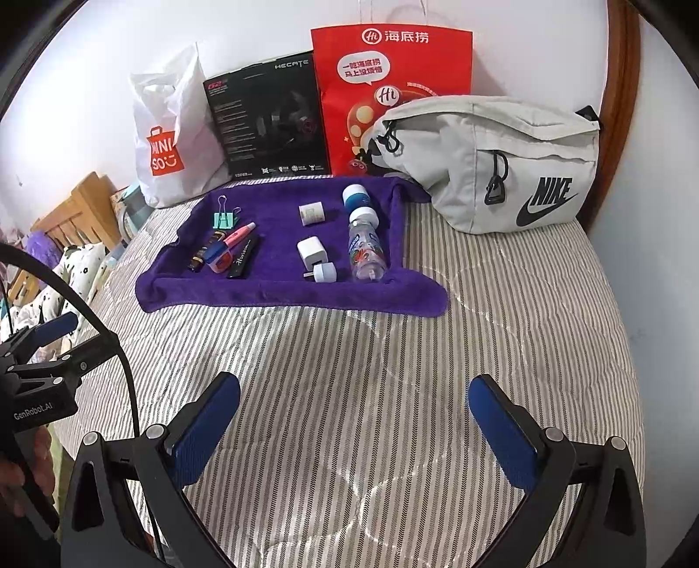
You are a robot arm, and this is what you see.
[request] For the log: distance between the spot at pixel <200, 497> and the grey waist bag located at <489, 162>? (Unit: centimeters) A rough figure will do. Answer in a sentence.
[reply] The real-world distance between the spot at pixel <200, 497> and the grey waist bag located at <489, 162> is approximately 47 cm.
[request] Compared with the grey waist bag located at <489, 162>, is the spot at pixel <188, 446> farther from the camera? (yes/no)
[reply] no
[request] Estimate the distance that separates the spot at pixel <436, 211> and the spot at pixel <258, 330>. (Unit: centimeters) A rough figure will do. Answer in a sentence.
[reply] A string stretched from the spot at pixel <436, 211> to the spot at pixel <258, 330> would measure 29 cm.
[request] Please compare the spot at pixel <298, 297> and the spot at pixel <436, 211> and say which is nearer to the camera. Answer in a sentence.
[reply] Of the two, the spot at pixel <298, 297> and the spot at pixel <436, 211>, the one nearest the camera is the spot at pixel <298, 297>.
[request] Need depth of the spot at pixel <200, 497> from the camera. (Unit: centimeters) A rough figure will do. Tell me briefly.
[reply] The spot at pixel <200, 497> sits 17 cm from the camera.
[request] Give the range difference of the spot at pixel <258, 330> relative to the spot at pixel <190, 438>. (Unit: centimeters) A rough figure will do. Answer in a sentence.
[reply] Relative to the spot at pixel <190, 438>, the spot at pixel <258, 330> is further back by 21 cm.
